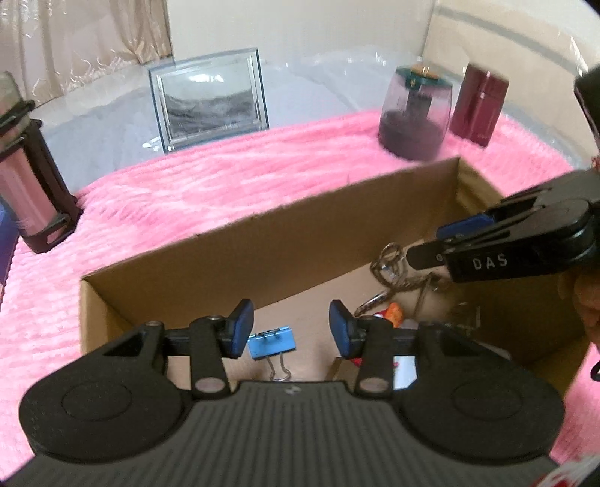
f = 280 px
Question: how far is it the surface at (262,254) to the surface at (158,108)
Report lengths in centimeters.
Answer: about 41.7 centimeters

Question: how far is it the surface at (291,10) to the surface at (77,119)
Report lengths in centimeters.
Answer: about 87.8 centimeters

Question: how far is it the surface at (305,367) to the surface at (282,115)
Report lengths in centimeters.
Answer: about 51.8 centimeters

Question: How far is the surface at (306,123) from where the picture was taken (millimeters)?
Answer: about 515 millimeters

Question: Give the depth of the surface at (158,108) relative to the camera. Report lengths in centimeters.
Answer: about 44.1 centimeters

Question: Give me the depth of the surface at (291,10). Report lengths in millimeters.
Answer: about 804 millimeters

